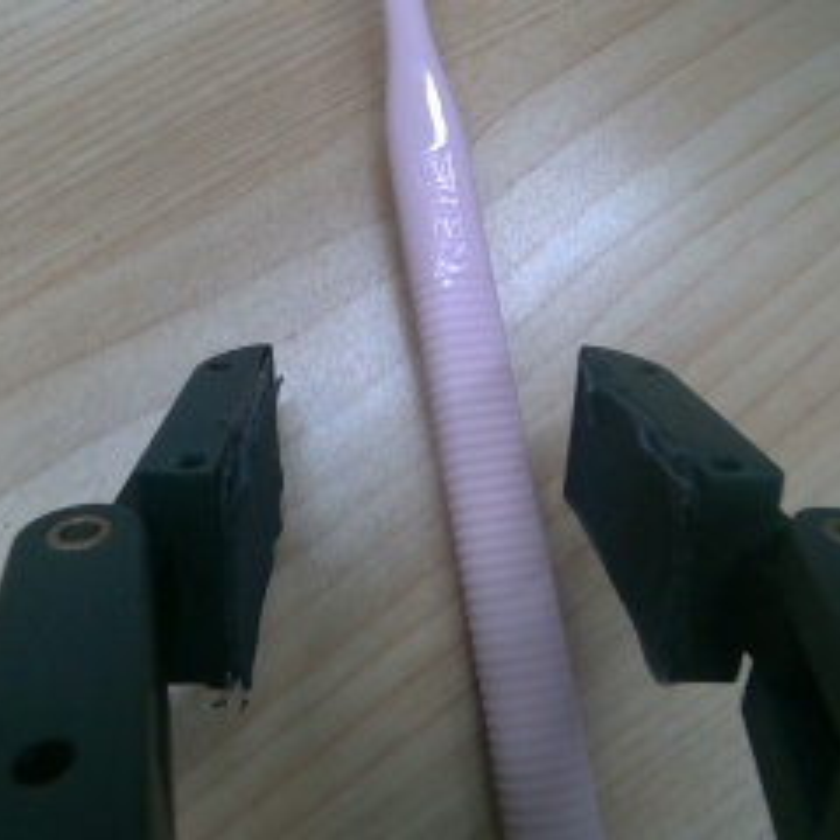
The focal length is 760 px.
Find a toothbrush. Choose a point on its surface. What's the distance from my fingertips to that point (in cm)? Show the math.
Where the fingertips would meet: pixel (445, 433), depth ≈ 11.2 cm
Toothbrush: pixel (519, 649), depth ≈ 10.4 cm
Forward = object depth − fingertip depth = 10.4 − 11.2 = -0.8 cm
Right of the fingertips ≈ 1.0 cm
Down from the fingertips ≈ 3.0 cm
Distance = √(forward² + right² + down²) = √((-0.8)² + 1.0² + 3.0²) = 3.3 cm
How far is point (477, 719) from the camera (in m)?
0.108
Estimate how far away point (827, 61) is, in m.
0.136
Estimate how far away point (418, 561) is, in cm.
11.2
